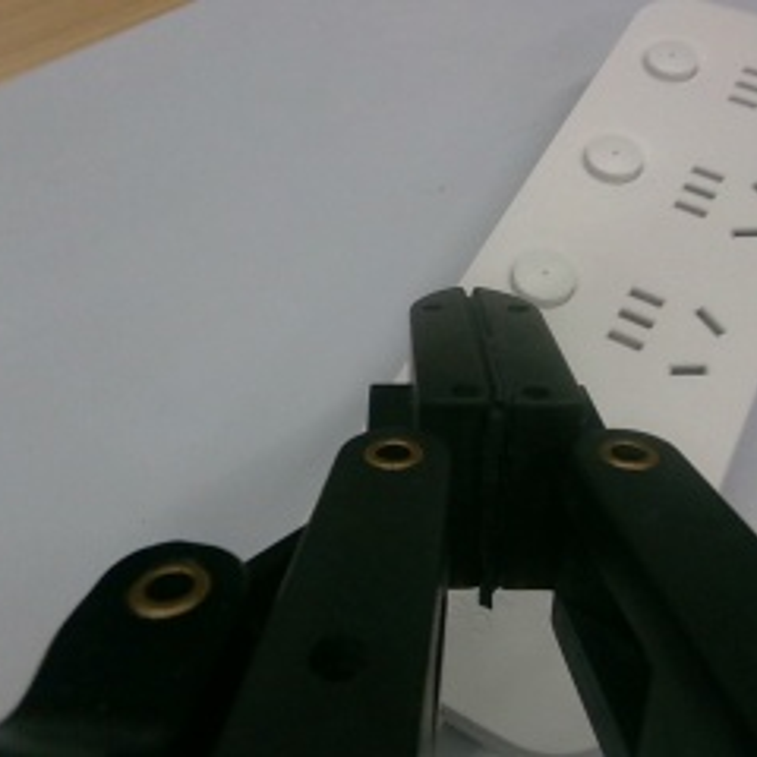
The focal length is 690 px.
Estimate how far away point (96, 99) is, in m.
0.239
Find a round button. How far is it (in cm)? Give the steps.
Position in the image: (547, 279)
Edge pixels: (512, 279), (575, 279)
Apparent size = 575 − 512 = 63 px
True size ≈ 1.4 cm
Depth = focal length × true size / apparent size = 690 × 1.4 / 63 = 15.3 cm
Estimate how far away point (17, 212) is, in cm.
21.4
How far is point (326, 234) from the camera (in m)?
0.205
